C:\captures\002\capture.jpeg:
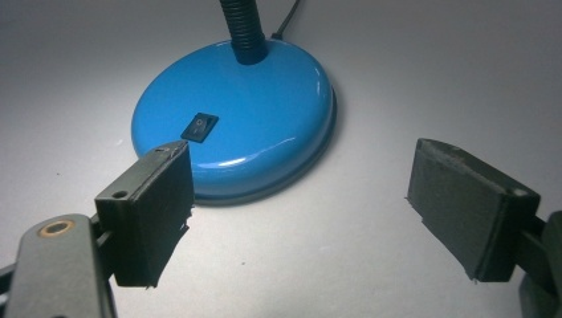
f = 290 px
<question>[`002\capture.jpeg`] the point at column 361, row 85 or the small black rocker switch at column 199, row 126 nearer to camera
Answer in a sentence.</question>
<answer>The small black rocker switch at column 199, row 126 is the nearer one.</answer>
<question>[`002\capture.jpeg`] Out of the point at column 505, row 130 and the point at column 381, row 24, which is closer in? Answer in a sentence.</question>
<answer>It's the point at column 505, row 130.</answer>
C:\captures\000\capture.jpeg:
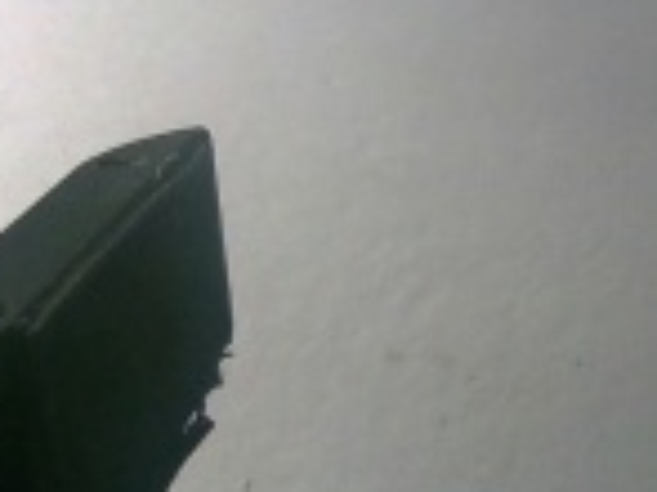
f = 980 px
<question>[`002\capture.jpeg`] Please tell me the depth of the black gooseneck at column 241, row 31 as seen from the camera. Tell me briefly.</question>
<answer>About 18.6 cm.</answer>
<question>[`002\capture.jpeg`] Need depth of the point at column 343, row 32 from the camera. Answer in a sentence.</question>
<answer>It's 25.6 cm away.</answer>
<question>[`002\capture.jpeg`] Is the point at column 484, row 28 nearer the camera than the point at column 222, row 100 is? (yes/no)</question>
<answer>no</answer>
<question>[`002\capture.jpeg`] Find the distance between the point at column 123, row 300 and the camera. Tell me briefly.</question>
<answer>Looks like 14.2 cm.</answer>
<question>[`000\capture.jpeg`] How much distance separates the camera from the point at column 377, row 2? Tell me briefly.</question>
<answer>Around 18.5 cm.</answer>
